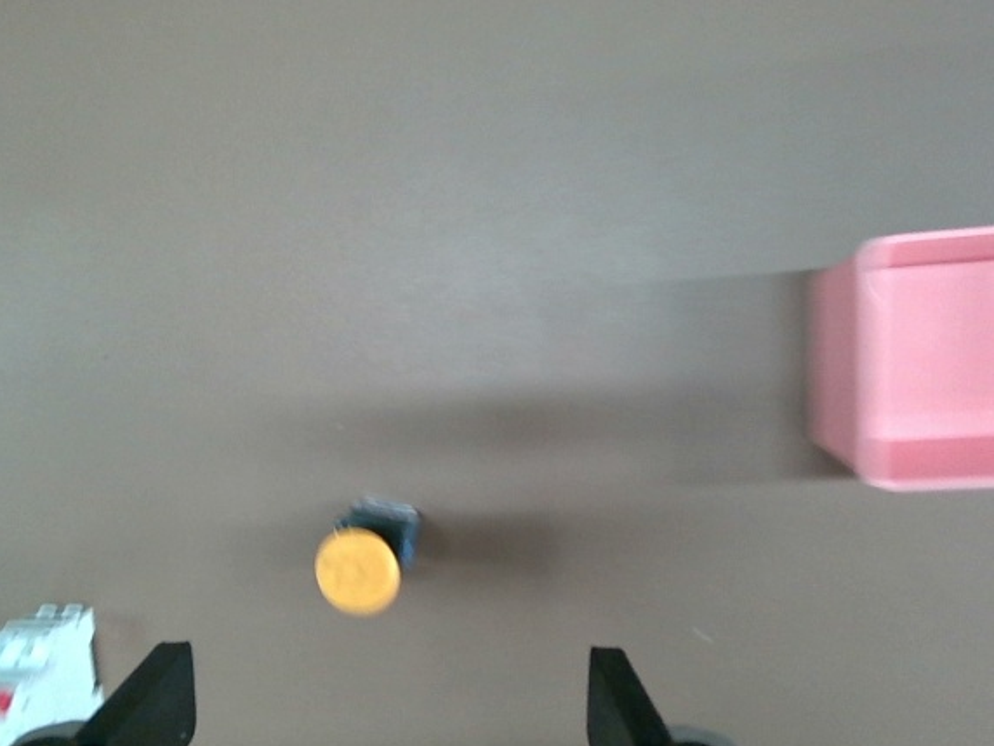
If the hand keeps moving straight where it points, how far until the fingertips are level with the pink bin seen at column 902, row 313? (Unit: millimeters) 197
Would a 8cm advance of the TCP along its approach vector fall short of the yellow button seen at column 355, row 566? Yes.
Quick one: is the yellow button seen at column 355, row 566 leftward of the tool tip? Yes.
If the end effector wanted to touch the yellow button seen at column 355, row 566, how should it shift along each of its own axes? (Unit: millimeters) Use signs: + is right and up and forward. -28, -23, 142
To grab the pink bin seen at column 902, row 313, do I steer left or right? right
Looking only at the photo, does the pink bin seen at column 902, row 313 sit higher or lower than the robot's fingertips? Higher.
